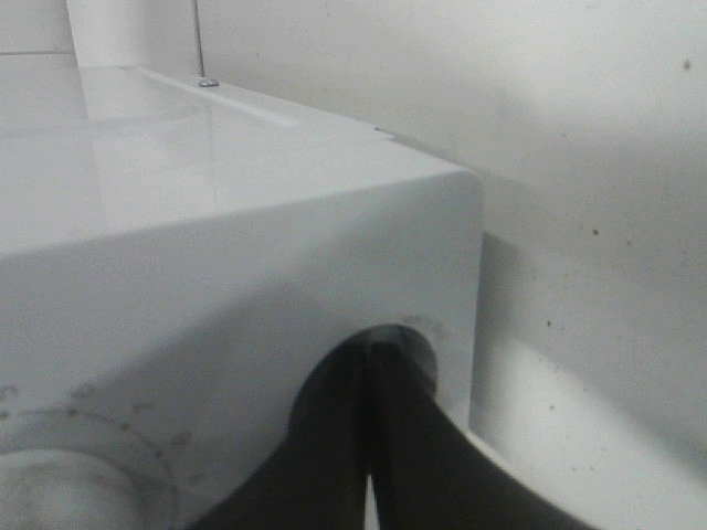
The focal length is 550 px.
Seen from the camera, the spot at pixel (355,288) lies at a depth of 103 millimeters.
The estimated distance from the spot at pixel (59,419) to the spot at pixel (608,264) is 101 millimeters.
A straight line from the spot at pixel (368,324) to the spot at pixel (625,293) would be 51 millimeters long.
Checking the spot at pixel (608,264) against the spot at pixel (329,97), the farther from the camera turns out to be the spot at pixel (329,97).
